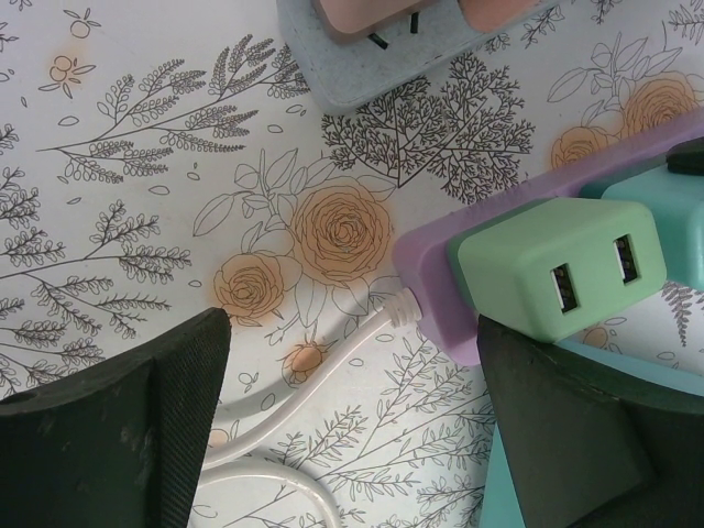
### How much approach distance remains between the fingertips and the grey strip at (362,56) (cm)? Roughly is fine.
around 6 centimeters

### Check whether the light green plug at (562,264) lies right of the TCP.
yep

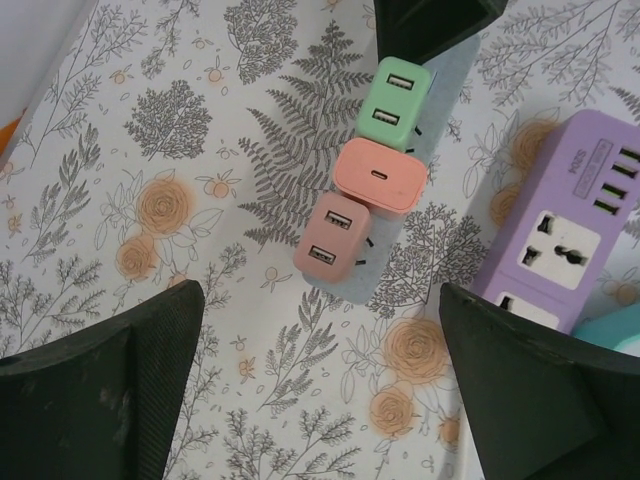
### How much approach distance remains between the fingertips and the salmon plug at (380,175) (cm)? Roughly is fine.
around 6 centimeters

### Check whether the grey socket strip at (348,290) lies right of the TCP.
yep

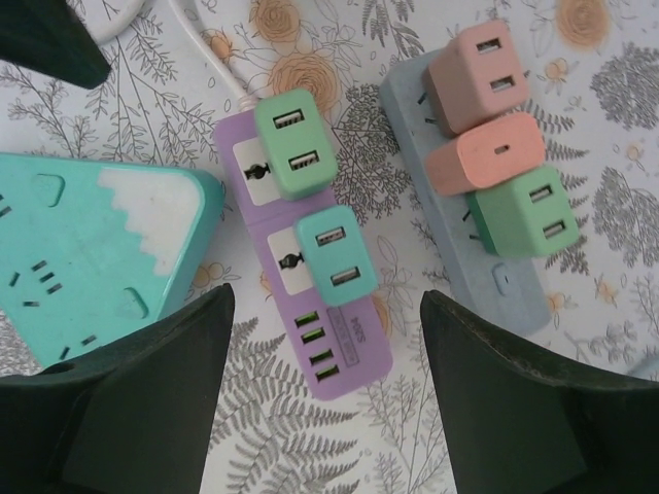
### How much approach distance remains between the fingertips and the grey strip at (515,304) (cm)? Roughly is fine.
around 4 centimeters

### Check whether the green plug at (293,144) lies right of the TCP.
nope

